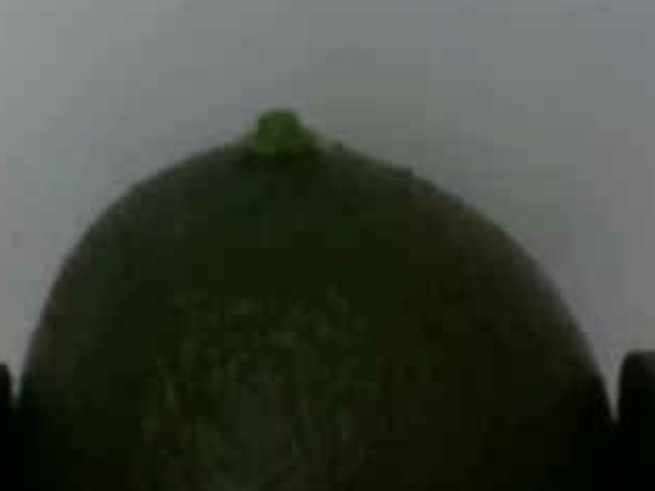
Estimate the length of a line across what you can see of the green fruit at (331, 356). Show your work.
Real size ≈ 4.9 cm
Opposite edges: (30, 356), (590, 356)
Size in pixels = 590 - 30 = 560 px
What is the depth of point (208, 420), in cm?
9.6
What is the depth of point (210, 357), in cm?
9.8
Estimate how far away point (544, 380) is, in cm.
10.3
